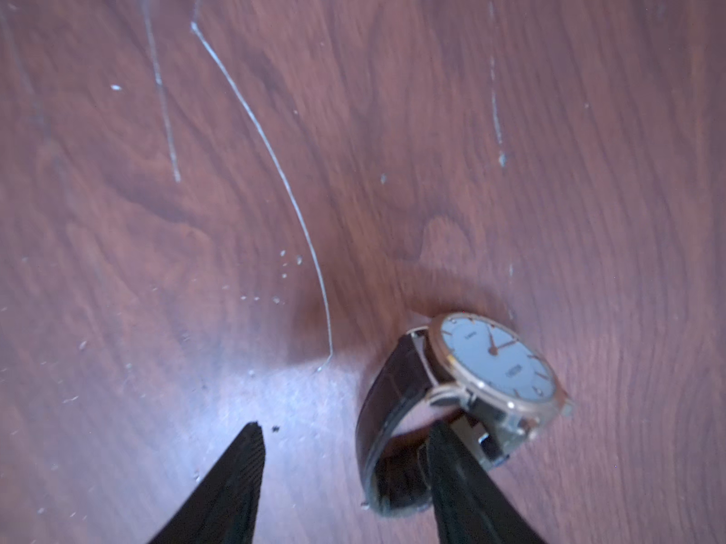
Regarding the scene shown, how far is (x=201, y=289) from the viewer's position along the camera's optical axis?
0.342 ft

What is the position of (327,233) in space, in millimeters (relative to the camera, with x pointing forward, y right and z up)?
(102, -12, 12)

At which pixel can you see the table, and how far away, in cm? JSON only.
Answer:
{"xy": [115, 236], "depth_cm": 9.9}

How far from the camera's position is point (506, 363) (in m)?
0.093

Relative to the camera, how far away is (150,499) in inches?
4.84

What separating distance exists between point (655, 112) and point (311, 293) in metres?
0.123

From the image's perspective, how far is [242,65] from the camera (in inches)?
3.54

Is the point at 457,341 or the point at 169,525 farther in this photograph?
the point at 457,341

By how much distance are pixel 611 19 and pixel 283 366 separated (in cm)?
14.7

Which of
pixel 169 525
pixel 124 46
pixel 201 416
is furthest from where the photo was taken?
pixel 201 416

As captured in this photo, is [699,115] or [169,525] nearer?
[169,525]

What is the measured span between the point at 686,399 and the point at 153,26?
0.222 metres

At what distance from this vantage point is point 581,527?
137 mm

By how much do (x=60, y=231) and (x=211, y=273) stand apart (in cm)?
5.1

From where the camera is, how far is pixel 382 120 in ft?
0.314

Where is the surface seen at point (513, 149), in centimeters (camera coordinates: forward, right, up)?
(10.0, 4.8, 3.7)

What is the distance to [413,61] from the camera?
92 mm

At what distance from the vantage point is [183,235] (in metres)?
0.100

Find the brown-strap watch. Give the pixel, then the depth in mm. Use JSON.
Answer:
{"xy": [493, 368], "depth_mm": 90}
